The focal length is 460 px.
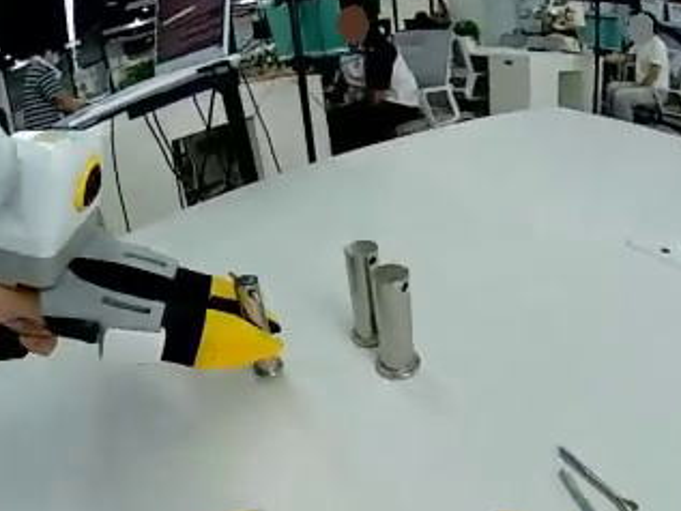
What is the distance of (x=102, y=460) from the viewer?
0.715ft

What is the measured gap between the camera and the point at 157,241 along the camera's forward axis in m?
0.49

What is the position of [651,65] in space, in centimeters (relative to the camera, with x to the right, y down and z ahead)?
(263.2, -176.2, 301.9)

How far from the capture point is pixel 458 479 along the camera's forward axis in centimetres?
18.6

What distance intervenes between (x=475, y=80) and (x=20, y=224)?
3706mm

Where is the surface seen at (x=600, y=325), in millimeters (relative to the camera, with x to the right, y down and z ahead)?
(175, 42, 268)

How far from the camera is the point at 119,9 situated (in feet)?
14.27

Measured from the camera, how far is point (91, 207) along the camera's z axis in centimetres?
21.1

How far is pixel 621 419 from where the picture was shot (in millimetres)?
197

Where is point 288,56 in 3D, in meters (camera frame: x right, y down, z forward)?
(-0.219, -0.846, 1.792)

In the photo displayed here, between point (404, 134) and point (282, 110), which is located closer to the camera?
point (282, 110)

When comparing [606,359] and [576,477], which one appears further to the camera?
[606,359]

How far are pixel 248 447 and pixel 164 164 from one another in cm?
188.7

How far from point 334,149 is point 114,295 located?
2.16 metres

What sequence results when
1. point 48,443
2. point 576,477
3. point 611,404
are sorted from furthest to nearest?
point 48,443, point 611,404, point 576,477

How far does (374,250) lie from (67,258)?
16.7 cm

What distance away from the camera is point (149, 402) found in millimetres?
259

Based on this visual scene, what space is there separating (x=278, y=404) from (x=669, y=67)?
14.137 feet

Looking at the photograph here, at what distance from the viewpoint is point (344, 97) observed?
7.604 ft

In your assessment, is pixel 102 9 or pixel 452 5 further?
pixel 452 5

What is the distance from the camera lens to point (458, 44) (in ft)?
10.38

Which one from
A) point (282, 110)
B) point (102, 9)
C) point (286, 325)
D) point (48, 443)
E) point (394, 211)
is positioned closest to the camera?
point (48, 443)

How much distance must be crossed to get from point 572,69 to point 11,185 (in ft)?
12.94
